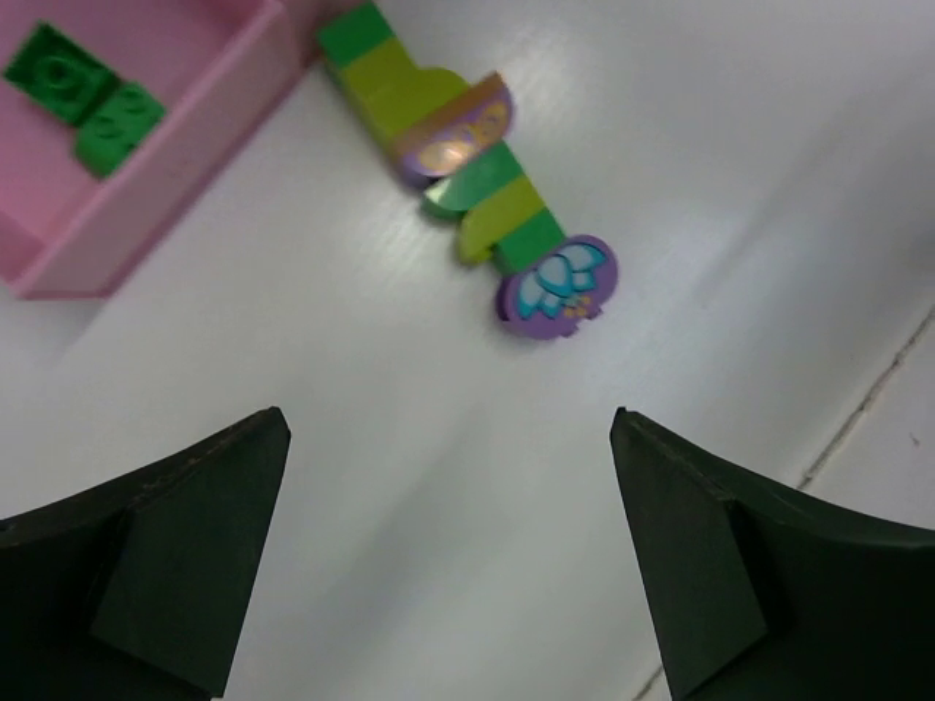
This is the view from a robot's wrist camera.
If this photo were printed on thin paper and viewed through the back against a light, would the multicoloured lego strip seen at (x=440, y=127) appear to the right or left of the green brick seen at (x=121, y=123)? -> left
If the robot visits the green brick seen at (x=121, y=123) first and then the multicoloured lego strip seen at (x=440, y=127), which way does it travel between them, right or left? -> right
